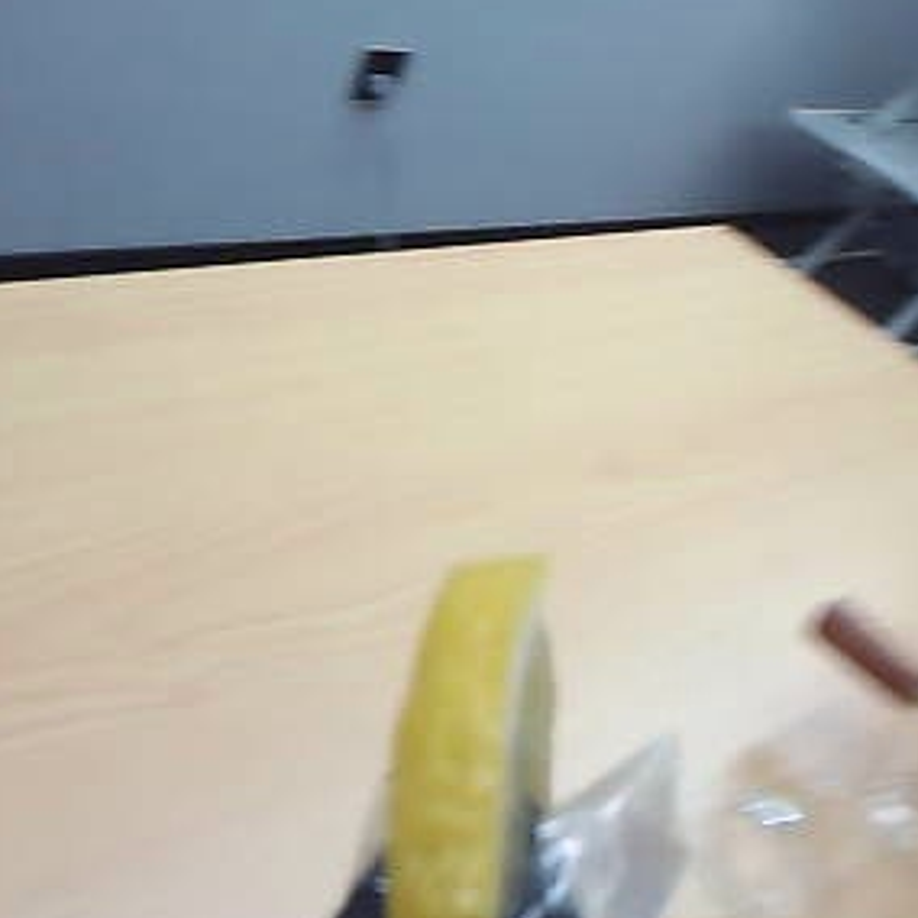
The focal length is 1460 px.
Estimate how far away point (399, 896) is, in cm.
8.5
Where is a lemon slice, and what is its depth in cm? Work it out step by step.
Location: (460, 803)
Edge pixels: (382, 792), (540, 807)
Size in pixels = sqrt((540 - 382)^2 + (807 - 792)^2) = 159 px
Actual size ≈ 1.0 cm
Distance from the camera = focal length * actual size / size in pixels = 1460 * 1.0 / 159 = 9.2 cm
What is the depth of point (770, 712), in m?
0.548
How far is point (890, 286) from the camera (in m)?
3.307
